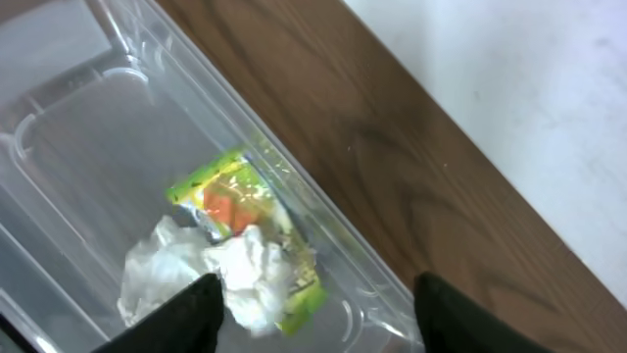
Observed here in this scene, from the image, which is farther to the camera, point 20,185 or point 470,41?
point 470,41

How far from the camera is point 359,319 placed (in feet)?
0.877

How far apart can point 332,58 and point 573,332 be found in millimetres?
378

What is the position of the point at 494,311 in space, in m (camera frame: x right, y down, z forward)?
(0.176, 0.132, 0.310)

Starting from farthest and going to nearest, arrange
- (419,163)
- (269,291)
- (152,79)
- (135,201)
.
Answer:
(419,163)
(152,79)
(135,201)
(269,291)

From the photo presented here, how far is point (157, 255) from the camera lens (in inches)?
8.29

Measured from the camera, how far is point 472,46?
270 millimetres

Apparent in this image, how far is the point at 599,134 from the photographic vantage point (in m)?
0.247

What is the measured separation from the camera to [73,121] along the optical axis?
0.777ft

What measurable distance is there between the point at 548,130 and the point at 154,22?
1.155 feet

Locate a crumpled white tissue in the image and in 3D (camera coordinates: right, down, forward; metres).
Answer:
(253, 277), at (-0.041, 0.067, 0.210)

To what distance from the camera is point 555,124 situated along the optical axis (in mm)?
265

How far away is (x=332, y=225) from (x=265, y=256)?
85mm

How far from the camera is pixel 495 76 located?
27.5cm

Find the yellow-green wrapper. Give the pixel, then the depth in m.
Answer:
(230, 197), 0.220 m

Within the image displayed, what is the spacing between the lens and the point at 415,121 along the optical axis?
1.089ft

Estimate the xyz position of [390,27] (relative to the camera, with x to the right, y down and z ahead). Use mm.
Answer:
(75, -148, 316)

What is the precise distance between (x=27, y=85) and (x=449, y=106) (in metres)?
0.366
